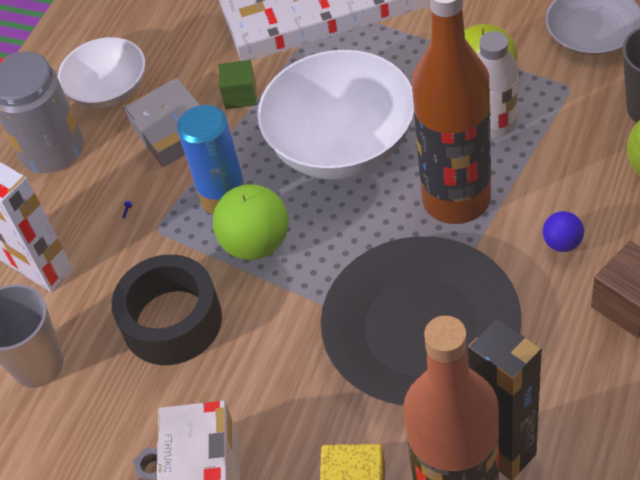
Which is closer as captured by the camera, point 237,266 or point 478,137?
point 478,137

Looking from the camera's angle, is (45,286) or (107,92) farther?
(107,92)

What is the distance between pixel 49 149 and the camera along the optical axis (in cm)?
138.2

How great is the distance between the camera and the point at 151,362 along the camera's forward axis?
1244 millimetres

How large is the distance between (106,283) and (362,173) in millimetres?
304

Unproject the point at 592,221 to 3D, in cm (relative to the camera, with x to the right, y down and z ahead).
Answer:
(29.0, -2.0, 128.3)

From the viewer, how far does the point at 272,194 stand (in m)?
1.277

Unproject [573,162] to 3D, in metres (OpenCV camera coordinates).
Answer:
(0.281, -0.086, 1.333)

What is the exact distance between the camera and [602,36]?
4.703ft

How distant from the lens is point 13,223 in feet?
3.981

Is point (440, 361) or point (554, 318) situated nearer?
point (440, 361)

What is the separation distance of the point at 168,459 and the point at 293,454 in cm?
13.4

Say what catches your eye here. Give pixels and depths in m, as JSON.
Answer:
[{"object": "bowl", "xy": [102, 72], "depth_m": 1.502}]

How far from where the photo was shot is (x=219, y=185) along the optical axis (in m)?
1.300

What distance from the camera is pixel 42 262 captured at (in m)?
1.279

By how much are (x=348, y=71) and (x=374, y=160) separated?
6.11 inches

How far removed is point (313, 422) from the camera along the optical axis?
1184 millimetres

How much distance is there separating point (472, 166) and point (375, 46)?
307 millimetres
